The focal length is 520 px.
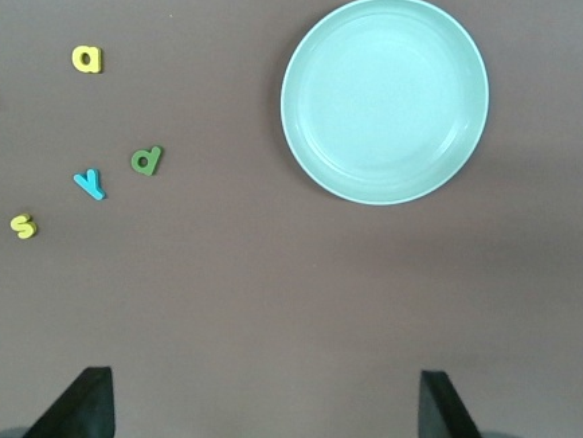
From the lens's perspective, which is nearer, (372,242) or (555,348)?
(372,242)

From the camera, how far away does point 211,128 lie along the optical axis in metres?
0.523

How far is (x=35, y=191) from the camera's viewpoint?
549mm

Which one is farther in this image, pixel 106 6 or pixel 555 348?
pixel 555 348

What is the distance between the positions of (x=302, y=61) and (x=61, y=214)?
302mm

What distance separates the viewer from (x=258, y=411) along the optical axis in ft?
2.115

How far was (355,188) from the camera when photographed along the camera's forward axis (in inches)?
20.71

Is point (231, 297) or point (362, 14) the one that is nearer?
point (362, 14)

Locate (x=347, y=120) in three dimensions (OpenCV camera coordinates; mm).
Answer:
(56, -98, 513)

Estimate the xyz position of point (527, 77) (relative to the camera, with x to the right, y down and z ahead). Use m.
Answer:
(0.234, -0.141, 0.502)

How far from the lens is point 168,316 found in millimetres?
600

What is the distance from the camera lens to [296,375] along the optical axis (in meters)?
0.626

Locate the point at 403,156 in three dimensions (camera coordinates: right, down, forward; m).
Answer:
(0.115, -0.064, 0.526)

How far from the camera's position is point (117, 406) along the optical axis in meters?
0.645

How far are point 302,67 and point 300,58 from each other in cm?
1.1

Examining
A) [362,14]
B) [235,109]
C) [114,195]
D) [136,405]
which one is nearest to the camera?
[362,14]

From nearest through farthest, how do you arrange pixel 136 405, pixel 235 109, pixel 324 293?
pixel 235 109 → pixel 324 293 → pixel 136 405

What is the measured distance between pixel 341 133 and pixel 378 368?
0.287 metres

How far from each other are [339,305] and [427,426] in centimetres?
45.2

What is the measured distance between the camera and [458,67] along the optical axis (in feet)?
1.594

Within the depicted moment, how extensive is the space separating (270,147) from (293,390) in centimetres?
29.8

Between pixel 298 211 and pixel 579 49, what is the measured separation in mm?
323

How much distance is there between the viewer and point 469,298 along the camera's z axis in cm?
58.7
